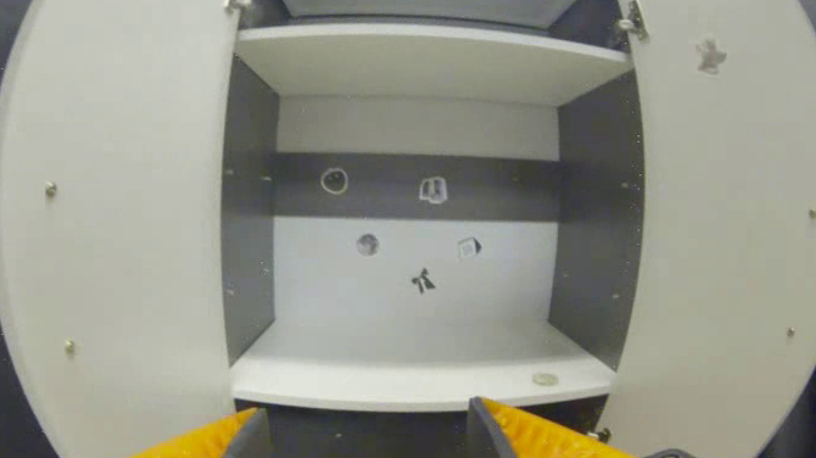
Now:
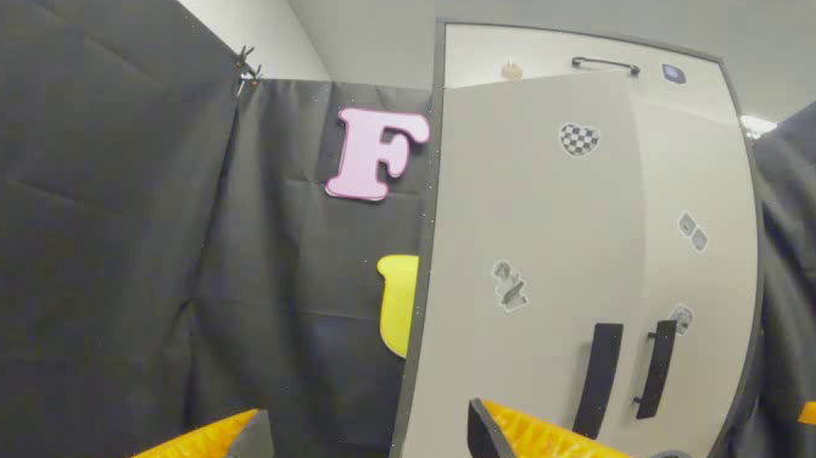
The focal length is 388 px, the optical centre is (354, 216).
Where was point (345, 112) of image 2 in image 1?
hidden
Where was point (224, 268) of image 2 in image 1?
hidden
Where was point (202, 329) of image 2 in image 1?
hidden
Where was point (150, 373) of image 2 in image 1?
hidden
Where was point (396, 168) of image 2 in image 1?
hidden
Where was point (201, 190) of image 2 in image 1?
hidden
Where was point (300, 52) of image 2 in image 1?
out of view
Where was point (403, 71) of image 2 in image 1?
out of view
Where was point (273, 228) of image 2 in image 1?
hidden
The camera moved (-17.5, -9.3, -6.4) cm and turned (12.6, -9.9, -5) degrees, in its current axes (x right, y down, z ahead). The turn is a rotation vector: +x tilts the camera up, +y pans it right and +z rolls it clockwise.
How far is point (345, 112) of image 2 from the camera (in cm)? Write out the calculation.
In image 1: hidden, so can't triangulate
Estimated depth ≈ 111.5 cm
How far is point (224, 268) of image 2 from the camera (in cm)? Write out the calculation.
In image 1: hidden, so can't triangulate
Estimated depth ≈ 93.8 cm
